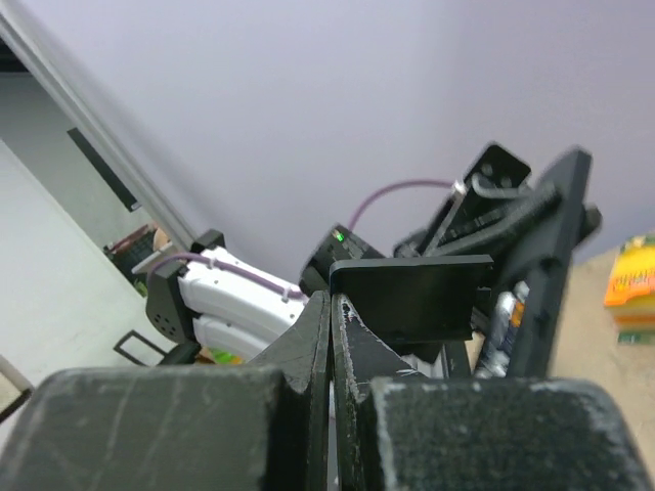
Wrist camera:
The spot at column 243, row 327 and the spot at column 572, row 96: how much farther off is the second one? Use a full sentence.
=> From the camera, the spot at column 572, row 96 is more distant than the spot at column 243, row 327 by 119 mm.
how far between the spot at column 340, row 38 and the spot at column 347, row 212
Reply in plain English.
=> Straight-line distance, the spot at column 340, row 38 to the spot at column 347, row 212: 261 mm.
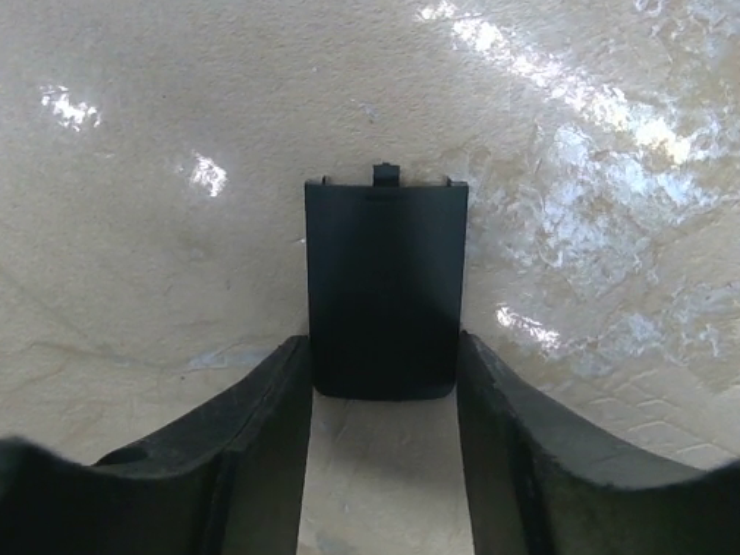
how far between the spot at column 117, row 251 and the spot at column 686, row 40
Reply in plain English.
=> Straight-line distance, the spot at column 117, row 251 to the spot at column 686, row 40: 142 mm.
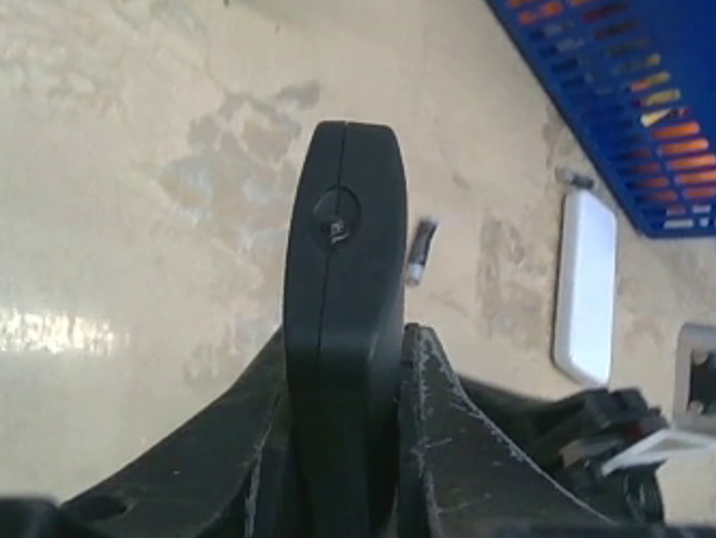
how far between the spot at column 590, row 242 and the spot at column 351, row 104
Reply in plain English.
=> Straight-line distance, the spot at column 590, row 242 to the spot at column 351, row 104: 229 mm.
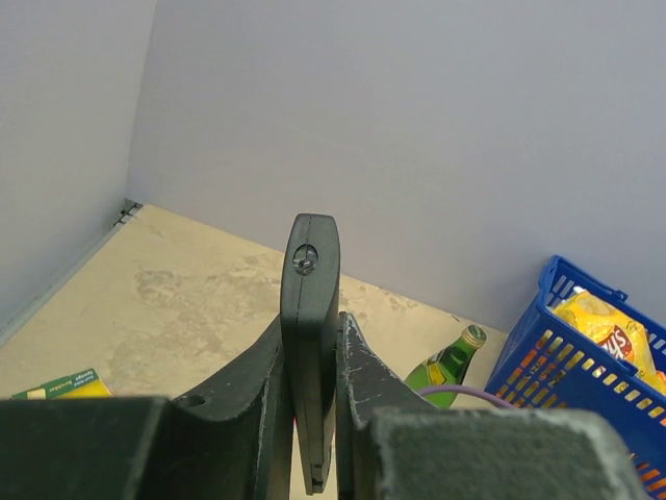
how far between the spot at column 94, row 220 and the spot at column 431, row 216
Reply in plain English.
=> Straight-line distance, the spot at column 94, row 220 to the spot at column 431, row 216: 580 mm.
